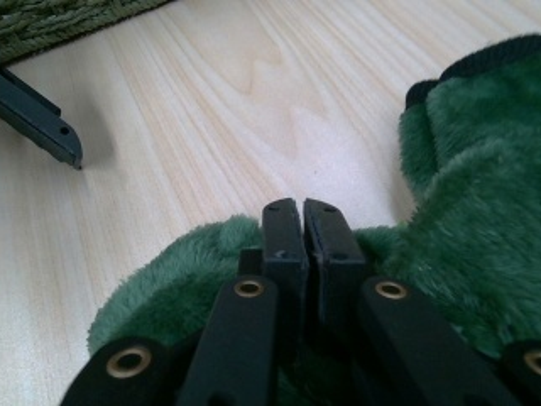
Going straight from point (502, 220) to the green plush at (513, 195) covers 0.7 centimeters.
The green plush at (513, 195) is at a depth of 8.8 centimeters.
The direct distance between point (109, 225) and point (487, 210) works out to 12.7 centimeters.
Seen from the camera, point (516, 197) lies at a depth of 8.7 centimeters.
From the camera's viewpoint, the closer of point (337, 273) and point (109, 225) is point (337, 273).
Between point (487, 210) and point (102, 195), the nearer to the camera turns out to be point (487, 210).
